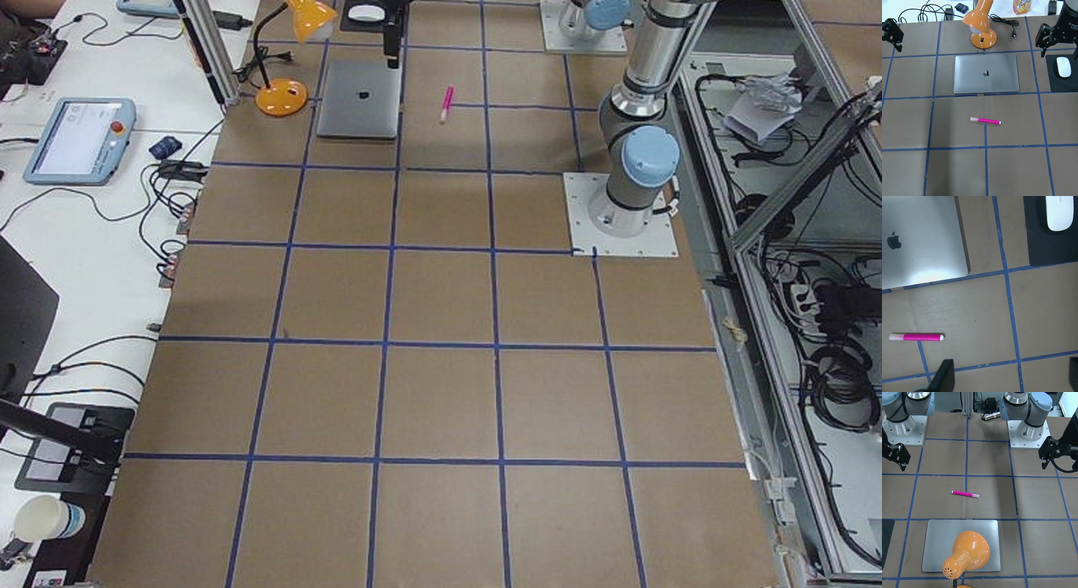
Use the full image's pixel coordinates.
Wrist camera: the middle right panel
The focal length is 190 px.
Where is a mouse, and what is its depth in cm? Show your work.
Position in the image: (1059, 214)
Edge pixels: (1046, 213), (1073, 213)
Apparent span = 1073 - 1046 = 27 px
True span ≈ 5.8 cm
Depth = focal length × true span / apparent span = 190 × 5.8 / 27 = 40.8 cm
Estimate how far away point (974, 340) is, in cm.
49.0
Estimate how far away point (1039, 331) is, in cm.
48.7
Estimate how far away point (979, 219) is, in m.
0.426
